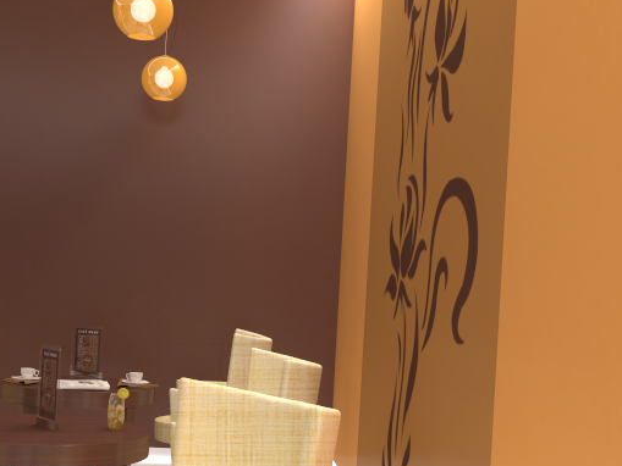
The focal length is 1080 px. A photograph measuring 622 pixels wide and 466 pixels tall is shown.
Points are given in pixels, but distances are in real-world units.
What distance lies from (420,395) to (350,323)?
264cm

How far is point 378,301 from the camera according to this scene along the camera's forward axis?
5797 mm

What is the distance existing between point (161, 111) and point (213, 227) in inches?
35.5

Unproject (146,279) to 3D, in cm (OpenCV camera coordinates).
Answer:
(-118, 34, 769)

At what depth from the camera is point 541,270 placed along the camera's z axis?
2.83 m

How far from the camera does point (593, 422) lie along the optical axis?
236cm

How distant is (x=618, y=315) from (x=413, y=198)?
2653 mm

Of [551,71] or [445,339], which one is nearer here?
[551,71]

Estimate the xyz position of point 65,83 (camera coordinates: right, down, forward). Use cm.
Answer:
(-173, -105, 766)

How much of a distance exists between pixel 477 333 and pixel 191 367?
176 inches

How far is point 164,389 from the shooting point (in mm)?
7676

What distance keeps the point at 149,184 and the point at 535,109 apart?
5052 millimetres

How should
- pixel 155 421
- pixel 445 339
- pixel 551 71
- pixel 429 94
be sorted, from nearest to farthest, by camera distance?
pixel 551 71, pixel 445 339, pixel 429 94, pixel 155 421

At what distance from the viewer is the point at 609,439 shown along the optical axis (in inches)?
88.9

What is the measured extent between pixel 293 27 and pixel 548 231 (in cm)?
535

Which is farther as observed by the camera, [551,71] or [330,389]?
[330,389]

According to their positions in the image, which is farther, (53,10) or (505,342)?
(53,10)

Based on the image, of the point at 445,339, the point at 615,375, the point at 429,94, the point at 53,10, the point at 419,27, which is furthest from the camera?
the point at 53,10

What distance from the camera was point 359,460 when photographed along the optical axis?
6.14 metres

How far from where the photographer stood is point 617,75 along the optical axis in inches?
93.4

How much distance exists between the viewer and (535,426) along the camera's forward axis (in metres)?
2.78

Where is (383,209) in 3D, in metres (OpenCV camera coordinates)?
(0.39, -0.13, 5.83)

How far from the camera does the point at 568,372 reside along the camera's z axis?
2.55 m
